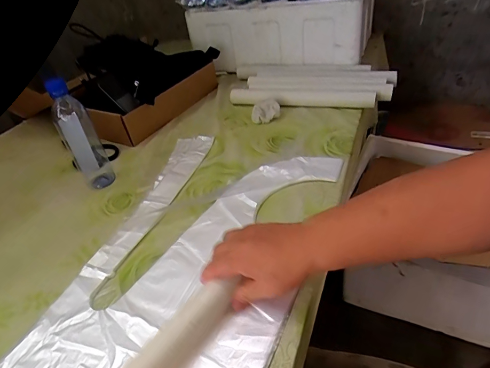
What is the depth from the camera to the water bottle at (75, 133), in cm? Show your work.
Opposite edges: (51, 78), (103, 188)
Real size parallel to the image plane ≈ 23.2 cm
Apparent size = √((103 − 51)² + (188 − 78)²) = 122 px
Focal length ≈ 340 px
Distance from the camera = focal length × real size ÷ apparent size = 340 × 23.2 ÷ 122 = 64.7 cm
